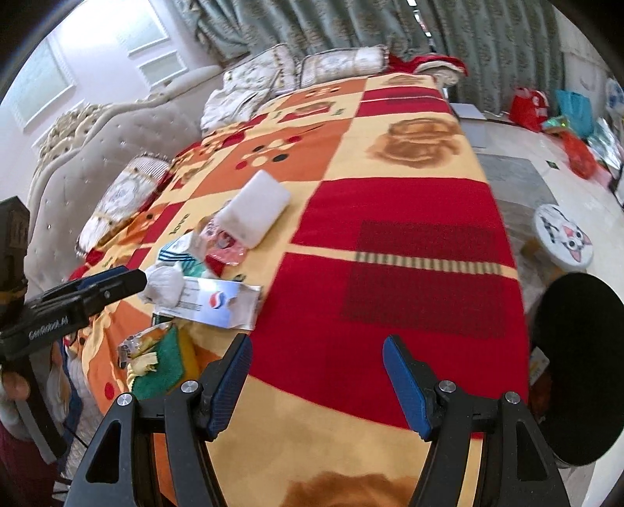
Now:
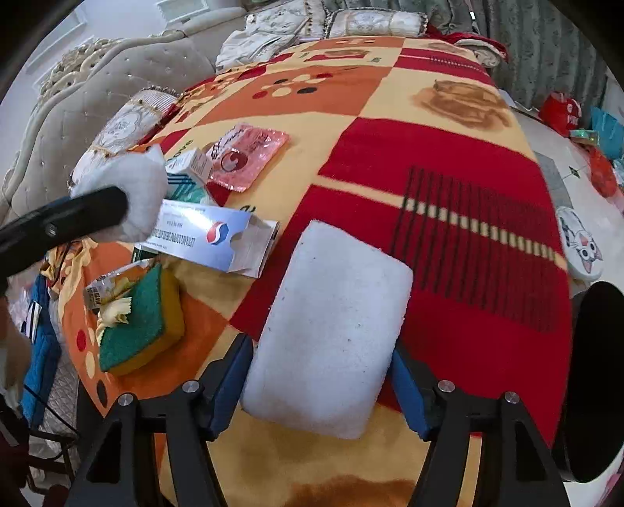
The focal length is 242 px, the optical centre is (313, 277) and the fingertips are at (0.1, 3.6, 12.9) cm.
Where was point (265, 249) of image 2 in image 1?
[254, 307]
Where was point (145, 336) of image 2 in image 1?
[170, 380]
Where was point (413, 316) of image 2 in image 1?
[370, 346]
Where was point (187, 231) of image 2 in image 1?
[195, 299]
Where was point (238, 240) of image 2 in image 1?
[234, 303]
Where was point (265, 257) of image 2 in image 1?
[256, 314]
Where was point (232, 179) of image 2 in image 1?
[226, 254]
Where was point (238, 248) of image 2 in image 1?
[234, 309]
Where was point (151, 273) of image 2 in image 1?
[170, 333]
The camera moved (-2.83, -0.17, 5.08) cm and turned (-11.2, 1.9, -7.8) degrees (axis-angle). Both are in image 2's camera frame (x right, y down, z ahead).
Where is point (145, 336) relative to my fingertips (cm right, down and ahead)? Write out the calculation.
Same point in image 1: (170, 380)
Lens distortion: too large to triangulate
Depth ≈ 13.7 cm
Right of the camera ≈ -12.0 cm
Down from the camera ≈ 4.2 cm
Offset = (right, down, depth) - fingertips = (-12.0, 4.2, 13.7) - (0.1, 3.6, 12.9) = (-12.1, 0.6, 0.8) cm
Would closing now pinch that exact spot? no
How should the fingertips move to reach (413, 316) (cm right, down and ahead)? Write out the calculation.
Same point in image 1: (370, 346)
Lens distortion: too large to triangulate
Depth ≈ 13.2 cm
Right of the camera ≈ 5.9 cm
Down from the camera ≈ 2.3 cm
Offset = (right, down, depth) - fingertips = (5.9, 2.3, 13.2) - (0.1, 3.6, 12.9) = (5.8, -1.3, 0.3) cm
Would closing now pinch that exact spot? no
